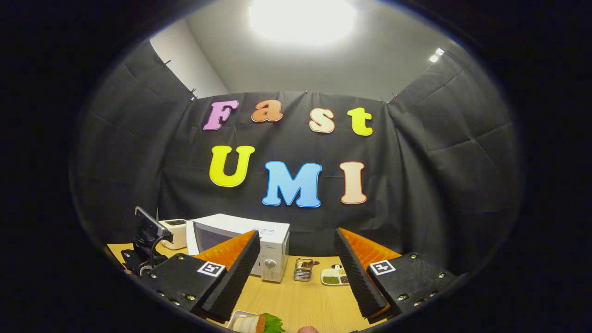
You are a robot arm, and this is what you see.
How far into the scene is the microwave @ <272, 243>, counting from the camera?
17.2 inches.
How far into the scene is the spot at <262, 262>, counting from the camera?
16.7 inches.
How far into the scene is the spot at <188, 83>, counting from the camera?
49.3 inches.
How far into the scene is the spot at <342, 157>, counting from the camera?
36.2 inches.
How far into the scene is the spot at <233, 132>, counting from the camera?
38.1 inches.
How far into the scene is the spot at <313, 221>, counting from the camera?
32.1 inches.
